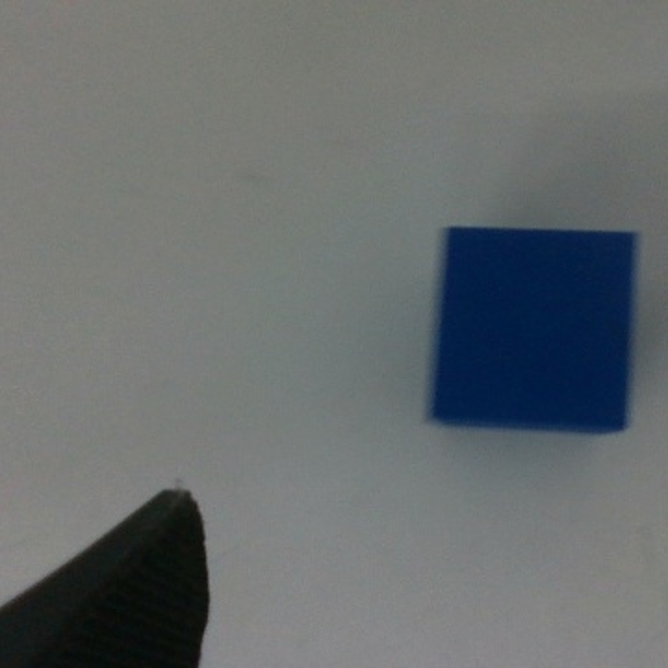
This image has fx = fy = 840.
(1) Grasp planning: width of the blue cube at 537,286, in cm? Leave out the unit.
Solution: 4.6
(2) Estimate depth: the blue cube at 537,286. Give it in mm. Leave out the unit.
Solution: 207
